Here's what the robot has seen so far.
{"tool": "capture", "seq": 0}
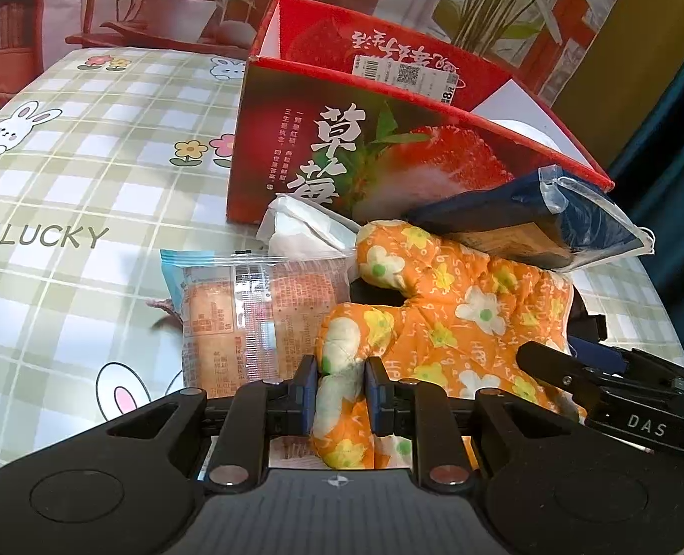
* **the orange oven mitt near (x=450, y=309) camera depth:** 8.2 inches
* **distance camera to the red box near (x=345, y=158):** 9.1 inches
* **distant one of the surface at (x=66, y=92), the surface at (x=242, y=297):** the surface at (x=66, y=92)
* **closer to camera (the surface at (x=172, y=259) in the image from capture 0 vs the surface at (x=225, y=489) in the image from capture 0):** the surface at (x=225, y=489) in the image from capture 0
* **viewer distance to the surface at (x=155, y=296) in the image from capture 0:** 8.5 inches
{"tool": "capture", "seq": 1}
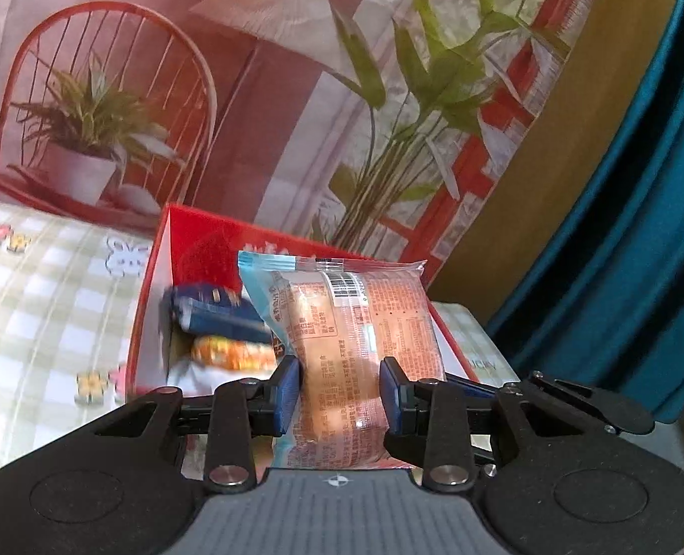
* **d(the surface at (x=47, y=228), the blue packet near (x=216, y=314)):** 13.7 inches
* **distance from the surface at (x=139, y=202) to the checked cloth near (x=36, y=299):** 11.8 inches
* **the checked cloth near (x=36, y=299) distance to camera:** 12.3 inches
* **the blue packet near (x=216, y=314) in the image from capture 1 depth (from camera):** 11.5 inches
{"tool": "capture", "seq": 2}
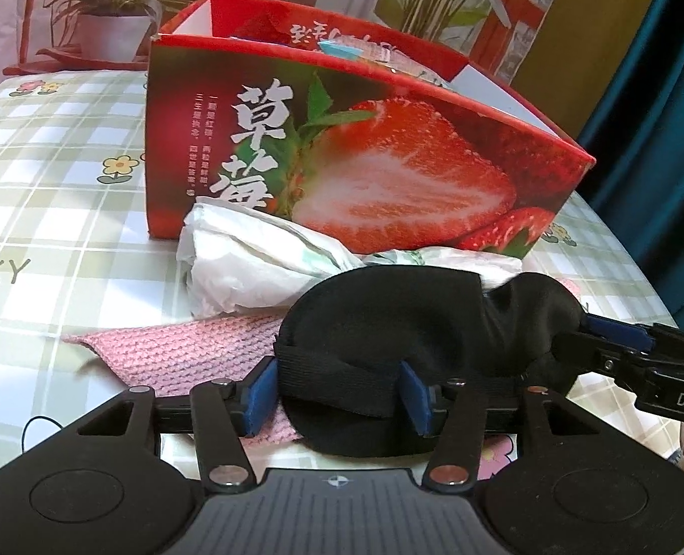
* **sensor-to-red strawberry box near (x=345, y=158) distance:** 8.0 inches
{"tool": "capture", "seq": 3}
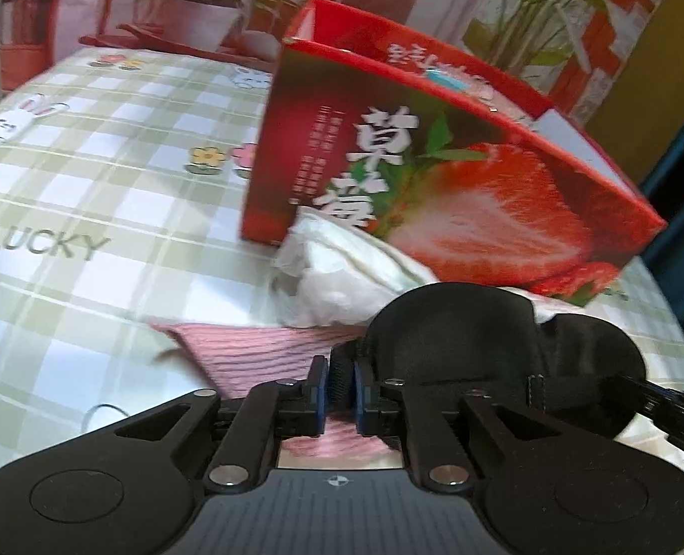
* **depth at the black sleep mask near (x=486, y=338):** 7.2 inches
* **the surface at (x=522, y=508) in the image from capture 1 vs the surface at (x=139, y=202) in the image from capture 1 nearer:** the surface at (x=522, y=508) in the image from capture 1
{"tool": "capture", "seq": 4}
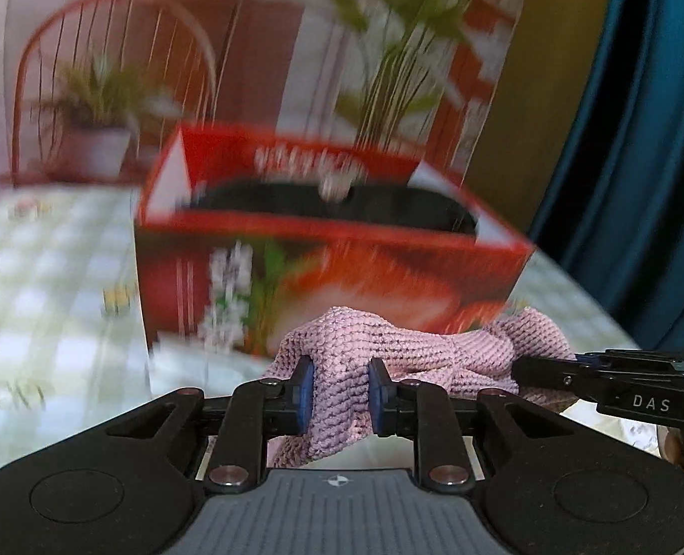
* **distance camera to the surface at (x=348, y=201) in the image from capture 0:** 10.2 inches
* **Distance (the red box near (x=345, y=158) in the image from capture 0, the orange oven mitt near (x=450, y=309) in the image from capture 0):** 4.5 inches
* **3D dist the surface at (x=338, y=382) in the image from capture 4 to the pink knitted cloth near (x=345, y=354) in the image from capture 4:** 0.5 inches
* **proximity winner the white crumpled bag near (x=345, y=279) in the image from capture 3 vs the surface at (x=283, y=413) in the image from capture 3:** the surface at (x=283, y=413) in the image from capture 3
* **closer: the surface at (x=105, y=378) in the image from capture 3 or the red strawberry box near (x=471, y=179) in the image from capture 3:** the surface at (x=105, y=378) in the image from capture 3
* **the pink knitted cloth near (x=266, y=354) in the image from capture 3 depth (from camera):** 6.9 inches
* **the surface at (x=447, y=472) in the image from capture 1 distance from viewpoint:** 2.4 inches
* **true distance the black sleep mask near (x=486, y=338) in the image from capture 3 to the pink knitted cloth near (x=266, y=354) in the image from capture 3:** 4.4 inches
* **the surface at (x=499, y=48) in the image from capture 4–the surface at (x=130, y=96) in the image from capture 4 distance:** 27.2 inches
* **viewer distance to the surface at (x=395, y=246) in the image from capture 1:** 28.4 inches
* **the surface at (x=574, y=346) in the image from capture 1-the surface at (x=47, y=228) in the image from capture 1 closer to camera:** the surface at (x=47, y=228) in the image from capture 1
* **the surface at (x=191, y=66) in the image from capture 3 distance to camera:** 15.7 inches
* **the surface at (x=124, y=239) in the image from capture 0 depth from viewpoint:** 9.2 inches
